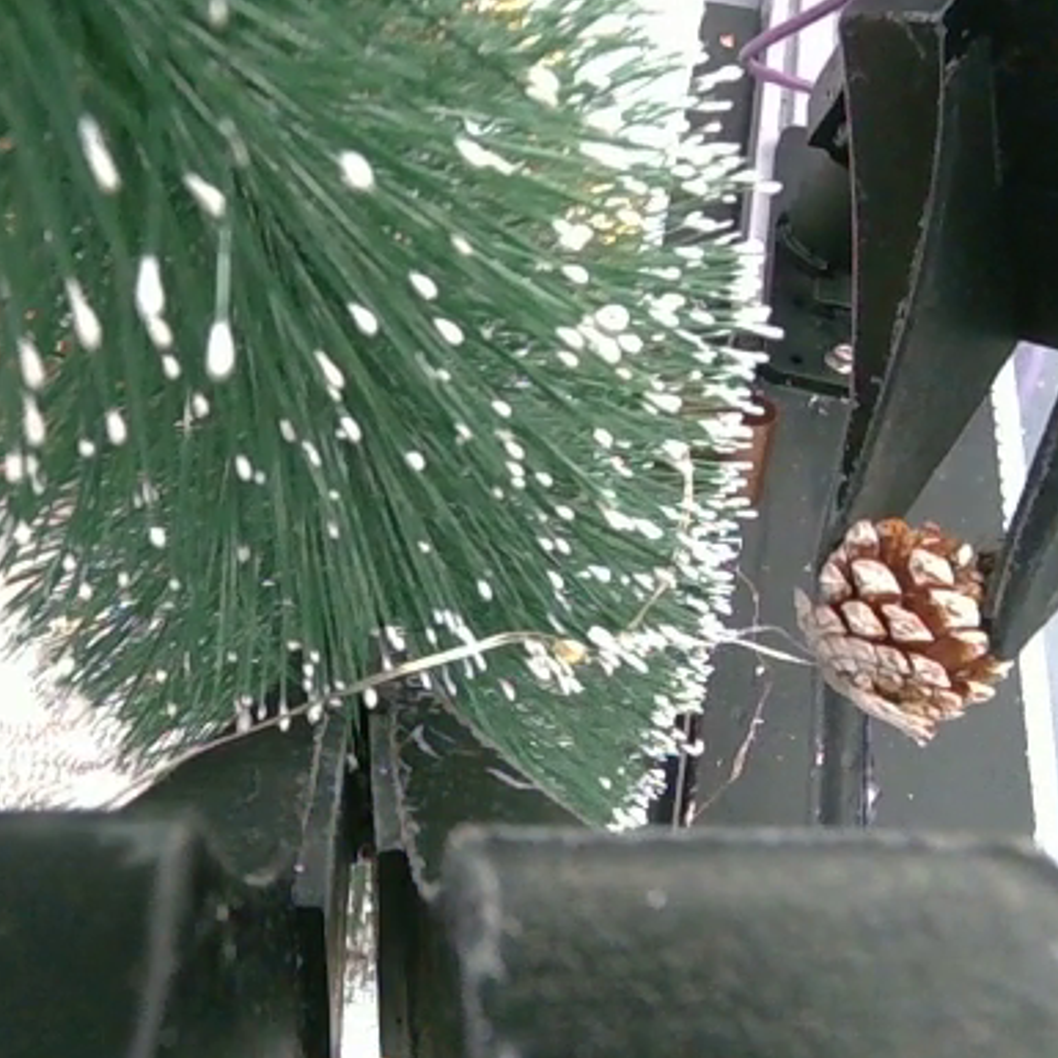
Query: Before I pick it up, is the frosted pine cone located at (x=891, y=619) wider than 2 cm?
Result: yes
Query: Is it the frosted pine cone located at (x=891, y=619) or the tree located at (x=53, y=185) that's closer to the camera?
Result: the tree
